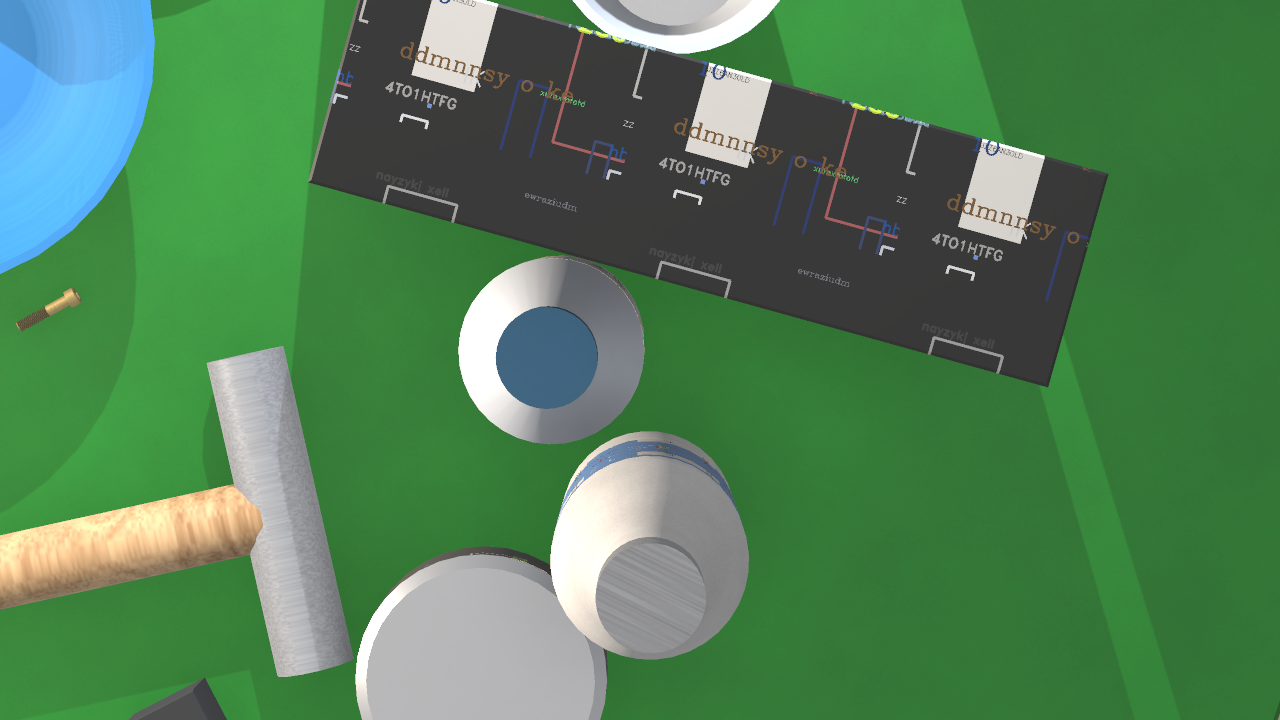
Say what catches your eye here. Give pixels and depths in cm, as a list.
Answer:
- bottle [552,349]: 89.4 cm

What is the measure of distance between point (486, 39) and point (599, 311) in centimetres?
17.4

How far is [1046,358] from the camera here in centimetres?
76.9

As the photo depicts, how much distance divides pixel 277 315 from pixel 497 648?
5.51 inches

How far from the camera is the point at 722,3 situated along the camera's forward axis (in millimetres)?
1042

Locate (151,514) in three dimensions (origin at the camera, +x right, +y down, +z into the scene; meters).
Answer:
(-0.166, 0.053, 1.032)

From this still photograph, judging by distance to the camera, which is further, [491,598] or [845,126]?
[491,598]

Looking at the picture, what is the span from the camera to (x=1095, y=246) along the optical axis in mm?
1050

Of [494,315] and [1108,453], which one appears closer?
[494,315]

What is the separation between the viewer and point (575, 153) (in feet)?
2.516

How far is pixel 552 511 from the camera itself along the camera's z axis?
3.457ft

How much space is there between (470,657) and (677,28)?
0.223 metres

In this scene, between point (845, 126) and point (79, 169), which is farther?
point (79, 169)

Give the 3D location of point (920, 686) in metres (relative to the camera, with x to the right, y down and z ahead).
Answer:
(0.098, 0.114, 1.056)

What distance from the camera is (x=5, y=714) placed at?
1.057 meters

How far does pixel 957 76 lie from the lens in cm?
104.7

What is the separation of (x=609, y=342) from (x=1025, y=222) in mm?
190

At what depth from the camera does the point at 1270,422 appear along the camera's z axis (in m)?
1.052
